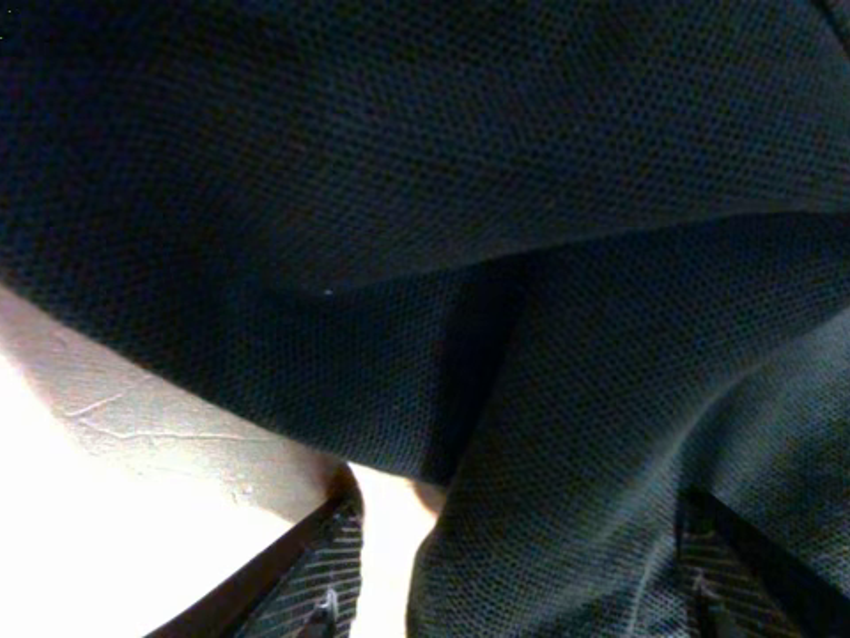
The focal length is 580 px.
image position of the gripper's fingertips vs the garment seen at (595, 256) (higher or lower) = lower
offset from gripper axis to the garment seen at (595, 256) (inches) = 0 to the right; 2 up
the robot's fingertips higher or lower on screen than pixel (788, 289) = lower
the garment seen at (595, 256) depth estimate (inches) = 3
